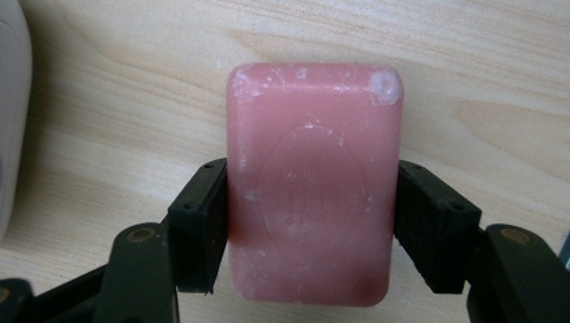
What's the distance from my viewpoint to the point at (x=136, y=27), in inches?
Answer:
4.4 inches
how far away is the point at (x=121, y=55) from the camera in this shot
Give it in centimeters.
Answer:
11.3 centimeters
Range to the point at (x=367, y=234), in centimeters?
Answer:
8.0 centimeters
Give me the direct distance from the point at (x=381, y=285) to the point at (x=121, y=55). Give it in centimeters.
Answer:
12.2 centimeters
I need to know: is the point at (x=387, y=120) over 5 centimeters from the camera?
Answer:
yes
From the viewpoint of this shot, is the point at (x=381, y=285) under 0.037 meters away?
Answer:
no
